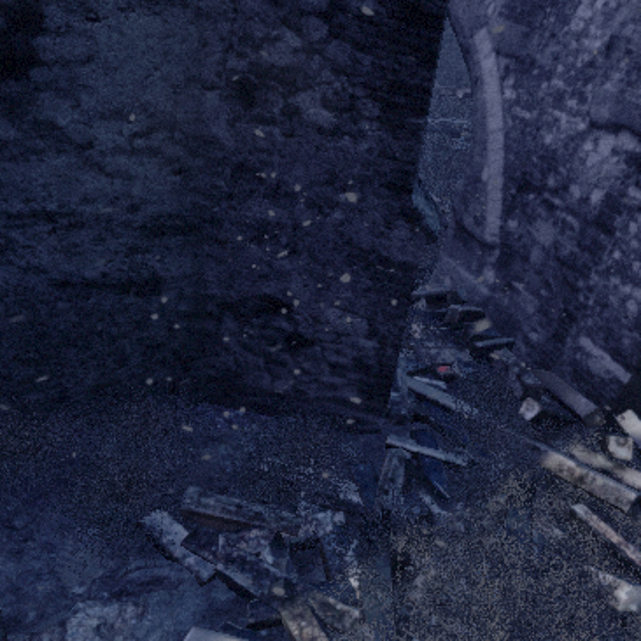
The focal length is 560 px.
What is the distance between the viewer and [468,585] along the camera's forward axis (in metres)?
3.77

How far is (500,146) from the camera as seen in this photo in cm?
651

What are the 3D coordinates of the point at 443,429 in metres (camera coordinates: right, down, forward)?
(1.27, 1.13, 5.51)

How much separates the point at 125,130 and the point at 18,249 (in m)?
1.06

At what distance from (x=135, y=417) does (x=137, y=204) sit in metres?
1.72

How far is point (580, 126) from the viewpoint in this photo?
5.50 meters

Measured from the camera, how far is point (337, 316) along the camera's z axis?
484 centimetres

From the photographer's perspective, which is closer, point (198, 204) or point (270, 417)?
point (198, 204)

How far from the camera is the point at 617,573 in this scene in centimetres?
385

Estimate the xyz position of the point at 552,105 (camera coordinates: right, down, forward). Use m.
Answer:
(2.40, -2.17, 5.77)

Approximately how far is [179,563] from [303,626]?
1.03 metres

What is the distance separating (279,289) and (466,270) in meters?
3.41

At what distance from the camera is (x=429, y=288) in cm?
748

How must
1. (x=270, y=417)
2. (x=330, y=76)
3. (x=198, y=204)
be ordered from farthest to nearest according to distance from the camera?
(x=270, y=417) → (x=198, y=204) → (x=330, y=76)

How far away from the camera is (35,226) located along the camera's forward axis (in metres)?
4.14

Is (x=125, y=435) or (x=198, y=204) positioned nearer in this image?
(x=198, y=204)

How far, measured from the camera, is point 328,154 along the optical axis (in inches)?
165

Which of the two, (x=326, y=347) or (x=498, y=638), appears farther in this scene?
(x=326, y=347)

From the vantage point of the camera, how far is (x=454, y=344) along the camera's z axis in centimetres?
683

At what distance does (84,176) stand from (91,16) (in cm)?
92

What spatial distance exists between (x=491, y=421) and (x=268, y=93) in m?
3.36

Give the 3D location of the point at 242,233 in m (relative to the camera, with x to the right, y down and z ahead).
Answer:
(-0.56, -0.64, 4.61)

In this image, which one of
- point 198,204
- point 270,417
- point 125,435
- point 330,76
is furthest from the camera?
point 270,417
